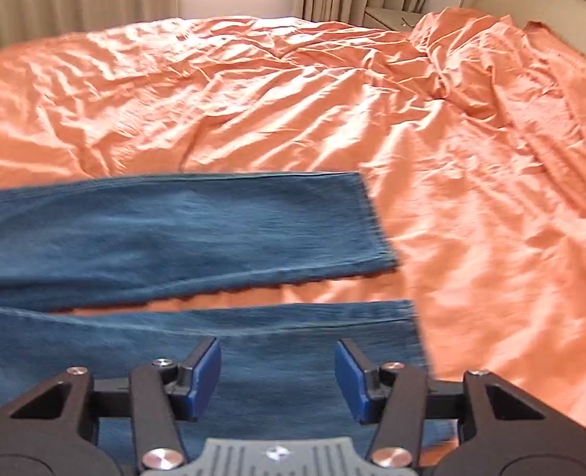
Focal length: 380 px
(1) Work out which of the spot at pixel (336, 329) and the spot at pixel (160, 194) is closer to the camera.
Solution: the spot at pixel (336, 329)
(2) How much distance lies between the spot at pixel (389, 64) and the spot at pixel (160, 194), point to point?
Solution: approx. 0.625 m
(3) Of the spot at pixel (458, 59) and the spot at pixel (367, 190), is the latter farther from the camera?
Solution: no
(4) Estimate the camera's range to the spot at pixel (143, 51).
Solution: approx. 0.837 m
(5) Guess how far the spot at pixel (489, 393) is from the lens.
Solution: approx. 0.080 m
(6) Guess how far the spot at pixel (389, 64) is from the lens.
Solution: approx. 0.830 m
(7) distance the spot at pixel (458, 59) and the spot at pixel (143, 51)
Solution: approx. 0.765 m
